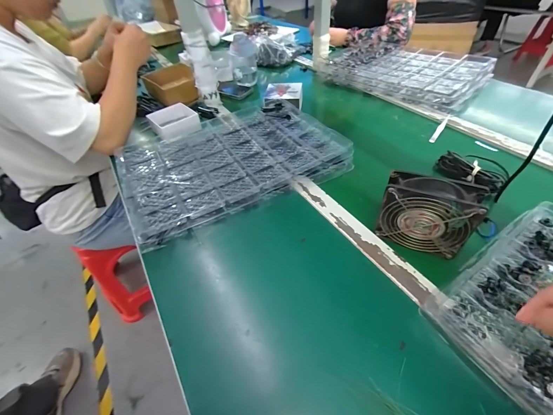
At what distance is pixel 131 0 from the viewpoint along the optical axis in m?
2.107

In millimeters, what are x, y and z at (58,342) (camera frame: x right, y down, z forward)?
(-1084, 670, 1300)

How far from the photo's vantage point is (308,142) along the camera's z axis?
1.941 ft

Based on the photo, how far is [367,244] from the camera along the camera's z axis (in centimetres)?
41.9

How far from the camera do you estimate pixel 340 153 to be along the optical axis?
0.540 m

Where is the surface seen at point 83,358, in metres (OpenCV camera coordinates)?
(-0.772, 0.602, 1.043)

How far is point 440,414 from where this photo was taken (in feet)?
0.885

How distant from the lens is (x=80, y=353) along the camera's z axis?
1045mm

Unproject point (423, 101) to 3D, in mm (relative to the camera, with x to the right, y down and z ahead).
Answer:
(407, -292, 723)

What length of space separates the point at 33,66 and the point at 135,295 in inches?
33.55

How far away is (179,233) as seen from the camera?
0.449 m

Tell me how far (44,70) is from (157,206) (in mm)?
400

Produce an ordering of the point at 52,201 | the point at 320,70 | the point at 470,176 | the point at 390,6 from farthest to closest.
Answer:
the point at 390,6
the point at 320,70
the point at 52,201
the point at 470,176

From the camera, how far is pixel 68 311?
128.8 cm

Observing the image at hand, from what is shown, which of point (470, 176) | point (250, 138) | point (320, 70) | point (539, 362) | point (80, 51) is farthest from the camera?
point (80, 51)

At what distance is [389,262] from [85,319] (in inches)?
62.70

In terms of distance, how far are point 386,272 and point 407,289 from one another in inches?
1.32

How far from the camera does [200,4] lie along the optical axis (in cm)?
120.5

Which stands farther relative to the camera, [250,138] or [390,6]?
[390,6]

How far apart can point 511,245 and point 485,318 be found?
5.66 inches

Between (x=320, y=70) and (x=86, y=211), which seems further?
(x=320, y=70)

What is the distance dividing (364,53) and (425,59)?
0.206 m
